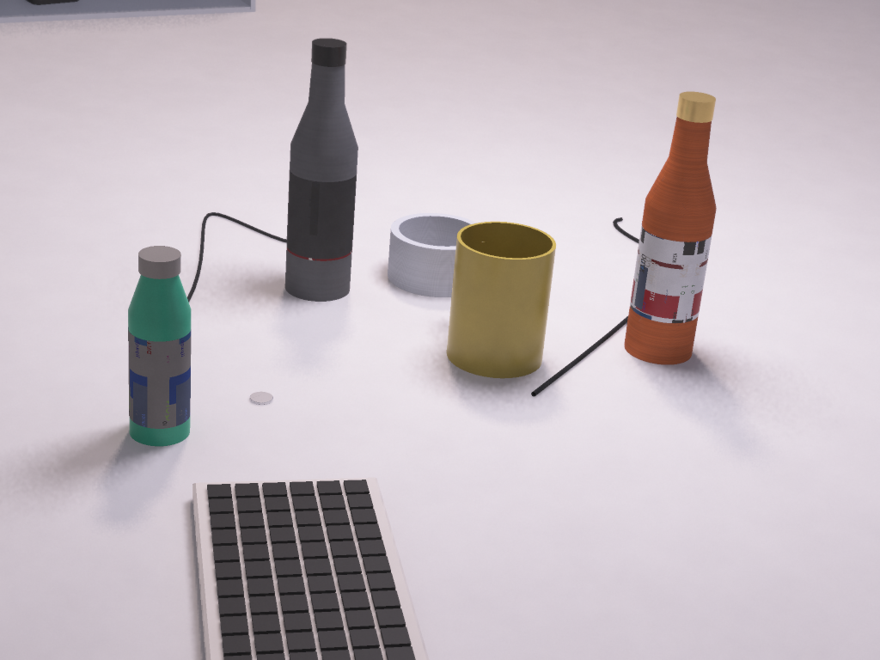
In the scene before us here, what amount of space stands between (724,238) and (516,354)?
0.430 metres

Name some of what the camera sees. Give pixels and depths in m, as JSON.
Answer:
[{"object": "mug", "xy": [500, 299], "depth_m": 1.235}, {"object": "bottle", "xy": [322, 184], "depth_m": 1.327}]

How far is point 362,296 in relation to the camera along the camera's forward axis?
1.394 metres

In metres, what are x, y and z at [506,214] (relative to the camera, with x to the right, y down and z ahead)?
(0.071, -0.123, 1.613)

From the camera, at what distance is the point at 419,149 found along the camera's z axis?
5.853 ft

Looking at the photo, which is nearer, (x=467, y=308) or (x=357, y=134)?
(x=467, y=308)

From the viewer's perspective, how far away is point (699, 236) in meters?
1.267

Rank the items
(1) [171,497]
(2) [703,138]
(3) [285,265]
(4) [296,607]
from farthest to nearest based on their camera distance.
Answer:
(3) [285,265] → (2) [703,138] → (1) [171,497] → (4) [296,607]

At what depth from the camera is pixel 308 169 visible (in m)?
1.323

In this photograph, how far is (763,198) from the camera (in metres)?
1.724

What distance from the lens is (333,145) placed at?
1.317m

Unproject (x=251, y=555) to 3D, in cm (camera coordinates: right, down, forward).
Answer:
(-12.1, 14.5, 97.5)

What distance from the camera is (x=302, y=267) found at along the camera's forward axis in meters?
1.364

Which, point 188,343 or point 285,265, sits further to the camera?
point 285,265

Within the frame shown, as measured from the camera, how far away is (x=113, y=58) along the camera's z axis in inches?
79.48

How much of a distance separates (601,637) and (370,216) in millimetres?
715

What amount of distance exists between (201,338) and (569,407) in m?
0.318

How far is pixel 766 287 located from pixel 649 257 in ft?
0.825
